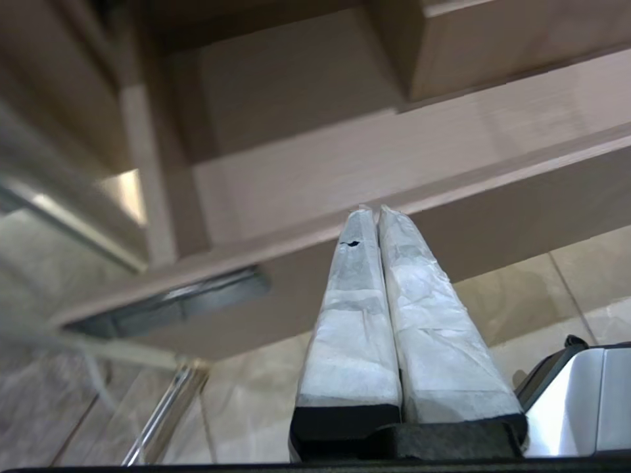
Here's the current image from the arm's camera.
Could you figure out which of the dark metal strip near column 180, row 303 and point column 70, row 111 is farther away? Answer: point column 70, row 111
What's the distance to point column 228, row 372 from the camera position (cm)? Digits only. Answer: 64.3
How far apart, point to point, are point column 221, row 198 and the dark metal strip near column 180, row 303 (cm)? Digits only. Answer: 24.2
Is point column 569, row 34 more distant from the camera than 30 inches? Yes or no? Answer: no
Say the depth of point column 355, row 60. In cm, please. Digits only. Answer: 50.6
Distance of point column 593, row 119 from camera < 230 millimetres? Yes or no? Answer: no
